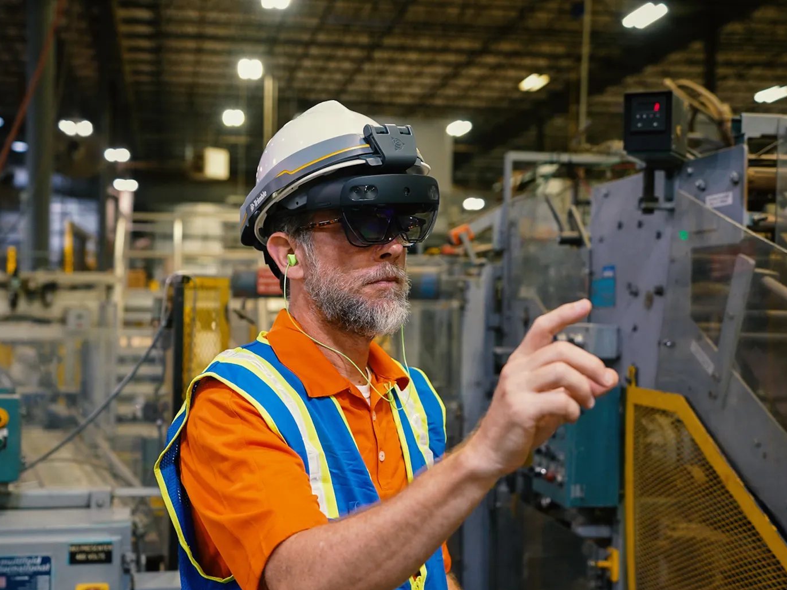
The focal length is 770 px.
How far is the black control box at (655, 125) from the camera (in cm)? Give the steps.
Opposite edges: (655, 91), (655, 168)
True span ≈ 31.3 cm
Apparent span = 168 − 91 = 77 px
Depth = focal length × true span ÷ apparent span = 770 × 31.3 ÷ 77 = 313.0 cm
